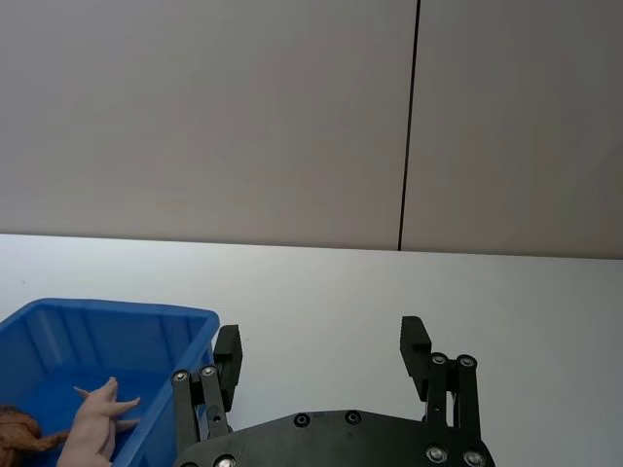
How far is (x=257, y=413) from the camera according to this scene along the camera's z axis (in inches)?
12.47

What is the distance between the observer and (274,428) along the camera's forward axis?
11.2 cm

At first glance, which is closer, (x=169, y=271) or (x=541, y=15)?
(x=541, y=15)

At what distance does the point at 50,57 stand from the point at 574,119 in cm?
69.5

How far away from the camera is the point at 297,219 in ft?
1.913

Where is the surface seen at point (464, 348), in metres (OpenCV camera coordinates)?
(0.154, 0.115, 0.380)

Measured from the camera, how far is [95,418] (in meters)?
0.276

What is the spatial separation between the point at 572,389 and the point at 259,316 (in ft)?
1.009

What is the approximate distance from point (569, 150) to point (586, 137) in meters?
0.022

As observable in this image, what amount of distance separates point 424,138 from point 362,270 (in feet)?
0.639

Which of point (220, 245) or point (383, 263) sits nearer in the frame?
point (383, 263)

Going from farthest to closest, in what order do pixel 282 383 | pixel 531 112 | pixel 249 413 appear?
1. pixel 531 112
2. pixel 282 383
3. pixel 249 413

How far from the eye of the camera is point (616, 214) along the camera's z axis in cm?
50.6

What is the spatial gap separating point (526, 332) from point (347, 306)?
19.1 cm

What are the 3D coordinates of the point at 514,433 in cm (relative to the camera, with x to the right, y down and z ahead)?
(15.8, 15.4, 29.3)

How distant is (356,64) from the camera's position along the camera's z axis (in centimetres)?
48.1

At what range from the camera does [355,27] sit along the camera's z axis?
1.522 ft

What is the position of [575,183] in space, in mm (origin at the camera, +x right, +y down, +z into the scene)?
(349, -66, 498)

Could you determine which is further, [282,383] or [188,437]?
[282,383]

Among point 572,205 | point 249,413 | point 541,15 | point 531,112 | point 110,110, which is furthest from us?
point 110,110

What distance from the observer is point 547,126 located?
1.560 ft

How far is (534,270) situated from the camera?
50.8 cm

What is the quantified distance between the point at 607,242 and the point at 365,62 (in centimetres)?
41.3
